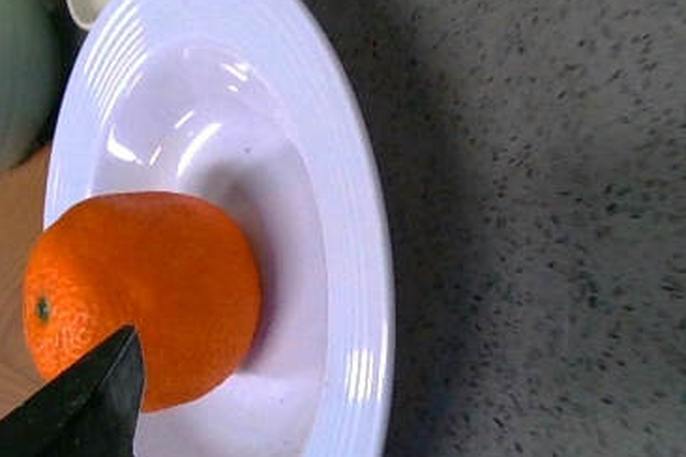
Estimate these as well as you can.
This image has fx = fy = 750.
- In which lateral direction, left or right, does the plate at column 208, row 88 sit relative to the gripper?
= left
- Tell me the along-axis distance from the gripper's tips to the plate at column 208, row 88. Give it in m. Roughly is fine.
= 0.17
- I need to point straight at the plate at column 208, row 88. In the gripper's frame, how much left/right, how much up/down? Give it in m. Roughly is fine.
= left by 0.07; down by 0.03
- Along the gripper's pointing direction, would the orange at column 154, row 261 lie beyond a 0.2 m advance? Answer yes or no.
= No
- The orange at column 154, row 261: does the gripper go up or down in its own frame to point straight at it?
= down
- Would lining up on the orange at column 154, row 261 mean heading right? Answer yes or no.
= No
